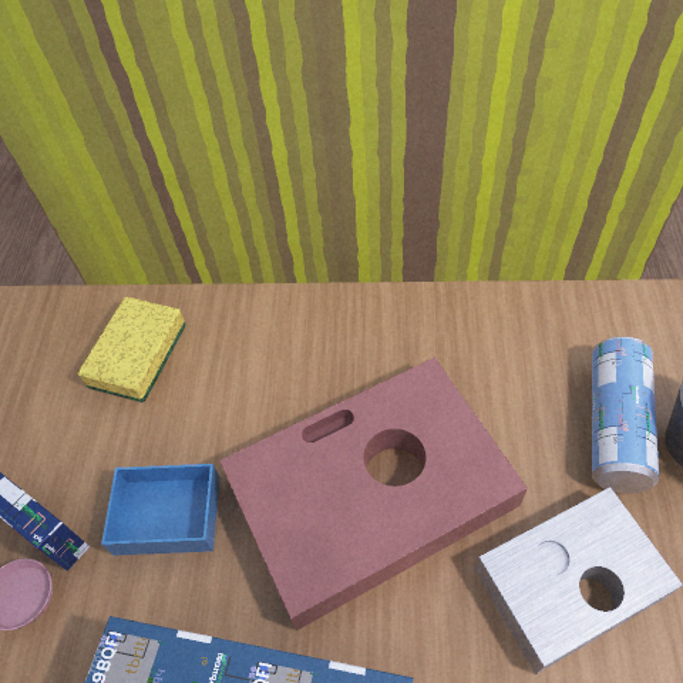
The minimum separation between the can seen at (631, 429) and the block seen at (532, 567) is 0.9 centimeters.
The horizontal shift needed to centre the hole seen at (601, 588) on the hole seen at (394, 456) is 18.8 centimeters.
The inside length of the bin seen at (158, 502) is 8.0 centimeters.
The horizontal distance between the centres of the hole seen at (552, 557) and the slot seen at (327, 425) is 21.1 centimeters.
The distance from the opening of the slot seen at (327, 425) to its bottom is 1.4 centimeters.
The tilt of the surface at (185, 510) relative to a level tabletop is 0 degrees.
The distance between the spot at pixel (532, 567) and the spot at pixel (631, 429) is 14.3 centimeters.
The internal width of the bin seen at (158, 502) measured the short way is 6.2 centimeters.
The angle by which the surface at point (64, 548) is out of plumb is 0 degrees.
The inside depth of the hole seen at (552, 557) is 0.4 centimeters.
